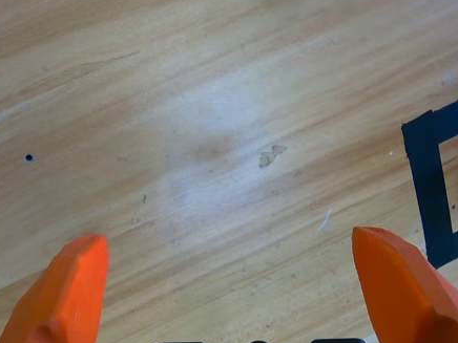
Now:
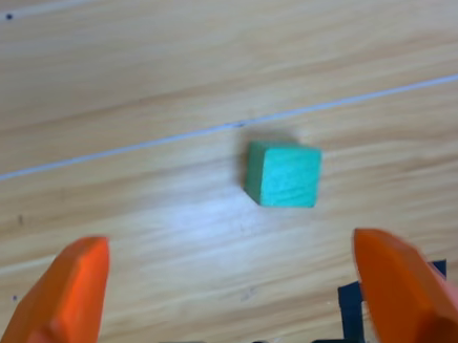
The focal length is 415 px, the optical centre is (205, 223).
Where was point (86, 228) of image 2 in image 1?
out of view
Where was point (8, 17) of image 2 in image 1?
out of view
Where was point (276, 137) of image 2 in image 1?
out of view
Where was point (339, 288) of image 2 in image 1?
[404, 127]
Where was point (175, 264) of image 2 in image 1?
[147, 122]
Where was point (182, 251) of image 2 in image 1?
[152, 97]
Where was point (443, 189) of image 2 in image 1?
out of view
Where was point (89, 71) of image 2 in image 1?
out of view
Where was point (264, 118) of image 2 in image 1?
out of view
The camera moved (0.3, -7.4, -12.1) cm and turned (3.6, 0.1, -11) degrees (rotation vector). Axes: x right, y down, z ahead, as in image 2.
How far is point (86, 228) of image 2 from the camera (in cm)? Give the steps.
In image 1: out of view, so can't triangulate
Depth by eye ≈ 30.6 cm
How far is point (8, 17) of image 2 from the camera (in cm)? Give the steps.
In image 1: out of view, so can't triangulate
Depth by eye ≈ 25.8 cm
